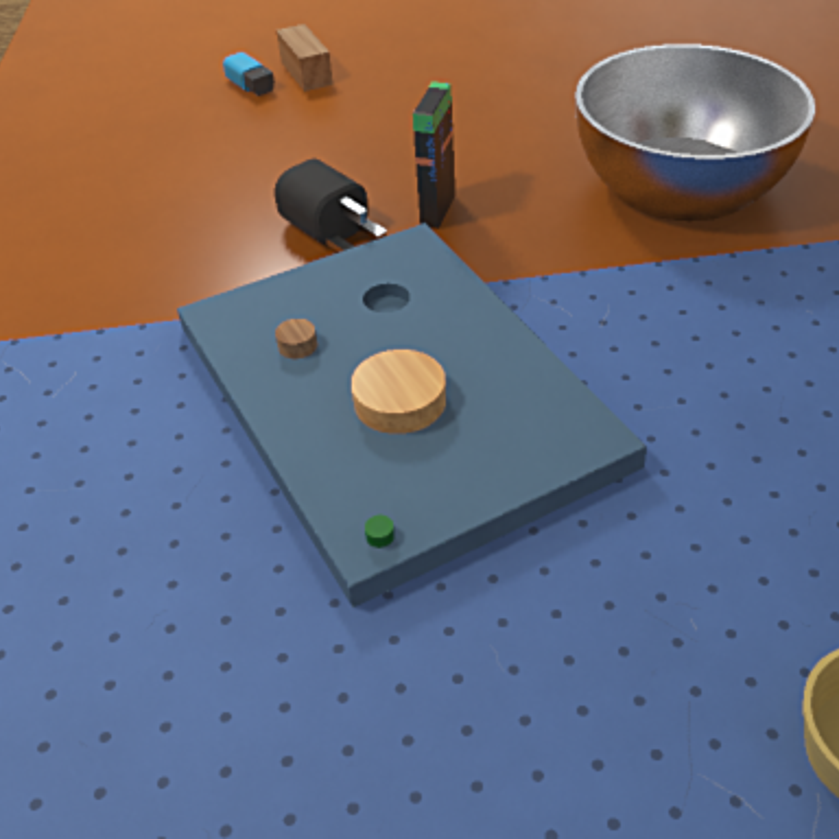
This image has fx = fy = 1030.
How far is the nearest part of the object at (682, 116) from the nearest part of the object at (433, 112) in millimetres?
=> 70
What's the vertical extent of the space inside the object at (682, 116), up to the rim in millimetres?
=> 50
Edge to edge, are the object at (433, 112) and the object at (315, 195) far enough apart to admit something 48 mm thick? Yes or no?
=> no
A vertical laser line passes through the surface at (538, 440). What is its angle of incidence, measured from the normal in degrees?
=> 0
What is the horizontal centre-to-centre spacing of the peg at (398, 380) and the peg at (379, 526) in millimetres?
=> 78
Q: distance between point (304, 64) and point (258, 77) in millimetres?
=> 32
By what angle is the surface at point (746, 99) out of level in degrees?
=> 71
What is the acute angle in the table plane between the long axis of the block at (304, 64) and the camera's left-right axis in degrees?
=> 66
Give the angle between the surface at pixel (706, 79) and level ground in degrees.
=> 77
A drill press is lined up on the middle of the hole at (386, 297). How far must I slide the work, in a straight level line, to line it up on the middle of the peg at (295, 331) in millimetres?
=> 54
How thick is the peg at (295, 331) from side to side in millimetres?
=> 19
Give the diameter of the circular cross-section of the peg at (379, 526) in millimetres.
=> 12
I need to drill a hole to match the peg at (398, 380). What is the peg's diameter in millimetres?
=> 41
